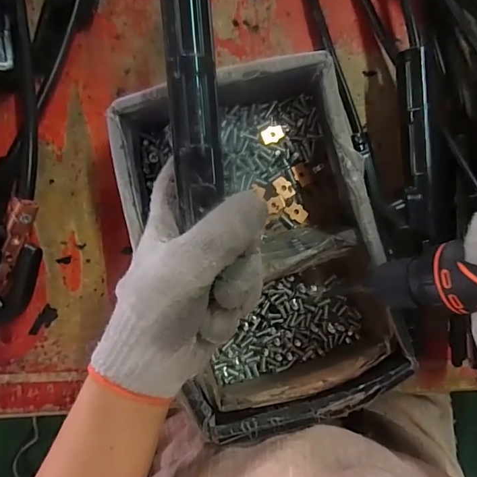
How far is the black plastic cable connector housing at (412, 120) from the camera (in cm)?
33.1
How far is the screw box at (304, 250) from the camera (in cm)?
31.2
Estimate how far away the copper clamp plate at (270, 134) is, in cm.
33.7
